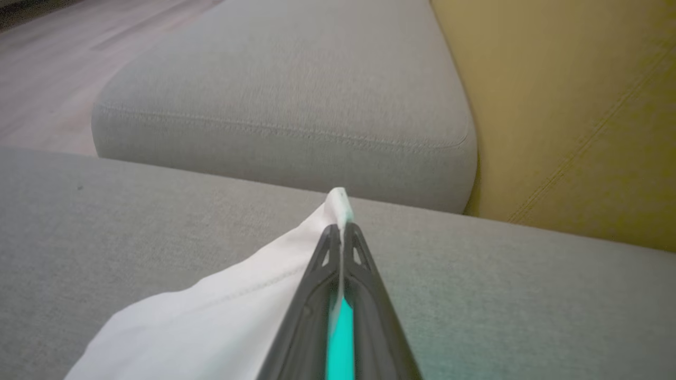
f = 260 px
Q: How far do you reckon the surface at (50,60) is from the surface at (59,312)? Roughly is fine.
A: 190 cm.
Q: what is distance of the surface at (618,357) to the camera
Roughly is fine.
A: 13 cm.
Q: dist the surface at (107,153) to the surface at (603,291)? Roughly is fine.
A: 55 cm.
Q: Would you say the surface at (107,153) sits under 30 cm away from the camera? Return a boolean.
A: False
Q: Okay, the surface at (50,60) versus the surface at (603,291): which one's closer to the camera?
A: The surface at (603,291).
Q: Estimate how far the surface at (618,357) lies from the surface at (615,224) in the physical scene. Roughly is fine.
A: 21 cm.
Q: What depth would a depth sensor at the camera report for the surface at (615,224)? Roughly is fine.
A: 27 cm.
